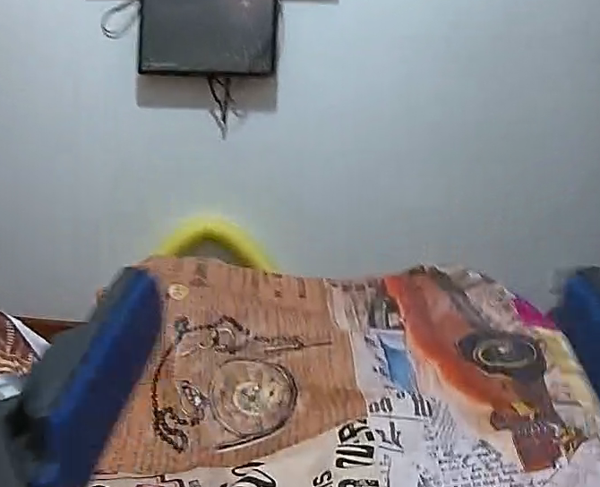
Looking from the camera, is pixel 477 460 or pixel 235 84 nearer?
pixel 477 460

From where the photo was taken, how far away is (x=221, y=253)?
166.2cm

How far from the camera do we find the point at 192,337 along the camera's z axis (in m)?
0.817

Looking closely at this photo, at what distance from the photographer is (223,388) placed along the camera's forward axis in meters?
0.782

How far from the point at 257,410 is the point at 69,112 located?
1.151m

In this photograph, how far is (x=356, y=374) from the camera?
2.565 ft

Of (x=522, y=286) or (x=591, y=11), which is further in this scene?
(x=522, y=286)

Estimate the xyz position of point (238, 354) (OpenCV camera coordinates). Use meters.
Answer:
(-0.094, 0.171, 0.825)

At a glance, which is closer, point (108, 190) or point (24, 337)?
point (24, 337)

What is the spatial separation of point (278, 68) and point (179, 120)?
330 mm

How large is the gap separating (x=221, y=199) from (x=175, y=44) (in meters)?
0.477

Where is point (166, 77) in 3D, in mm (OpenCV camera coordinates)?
(-397, -467, 1515)

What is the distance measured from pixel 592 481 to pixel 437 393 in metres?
0.330

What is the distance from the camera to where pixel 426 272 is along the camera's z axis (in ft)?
3.498

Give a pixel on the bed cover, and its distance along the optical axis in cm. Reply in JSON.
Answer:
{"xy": [450, 453], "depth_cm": 56.0}

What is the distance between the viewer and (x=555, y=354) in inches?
33.92

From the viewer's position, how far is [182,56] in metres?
1.431

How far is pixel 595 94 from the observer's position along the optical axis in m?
1.660
